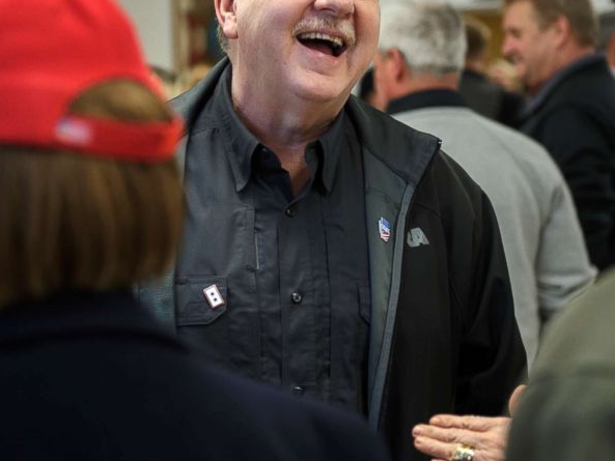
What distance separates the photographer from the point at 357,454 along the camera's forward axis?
1.09 metres

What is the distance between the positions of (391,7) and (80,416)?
9.72 ft

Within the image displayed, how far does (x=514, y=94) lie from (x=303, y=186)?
3.90m

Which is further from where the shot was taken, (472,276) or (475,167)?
(475,167)

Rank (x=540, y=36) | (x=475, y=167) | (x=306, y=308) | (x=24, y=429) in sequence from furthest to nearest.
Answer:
(x=540, y=36) > (x=475, y=167) > (x=306, y=308) > (x=24, y=429)

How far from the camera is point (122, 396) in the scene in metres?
0.95

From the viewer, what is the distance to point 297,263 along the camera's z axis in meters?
2.06

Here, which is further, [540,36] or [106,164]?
[540,36]

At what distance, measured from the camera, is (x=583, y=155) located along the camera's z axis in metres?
4.32

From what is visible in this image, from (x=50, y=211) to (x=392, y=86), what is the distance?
2768 mm

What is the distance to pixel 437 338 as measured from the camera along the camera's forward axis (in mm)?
2098

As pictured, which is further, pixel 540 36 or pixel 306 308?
pixel 540 36

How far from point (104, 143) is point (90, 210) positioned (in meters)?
0.06

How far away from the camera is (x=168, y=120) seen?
103cm

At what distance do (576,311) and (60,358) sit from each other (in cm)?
43

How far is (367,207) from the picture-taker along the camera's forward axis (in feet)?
7.01

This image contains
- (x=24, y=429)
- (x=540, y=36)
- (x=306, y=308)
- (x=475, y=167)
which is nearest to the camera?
(x=24, y=429)

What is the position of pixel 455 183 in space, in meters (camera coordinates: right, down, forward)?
(0.30, -0.09, 2.24)

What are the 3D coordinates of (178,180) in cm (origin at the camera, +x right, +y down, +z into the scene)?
(-12, -5, 105)

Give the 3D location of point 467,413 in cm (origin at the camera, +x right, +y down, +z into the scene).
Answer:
(32, 37, 226)

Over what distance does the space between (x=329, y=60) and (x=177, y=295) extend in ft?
1.77

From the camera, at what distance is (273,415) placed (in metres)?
1.05

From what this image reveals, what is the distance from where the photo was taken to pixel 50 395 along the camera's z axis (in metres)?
0.93
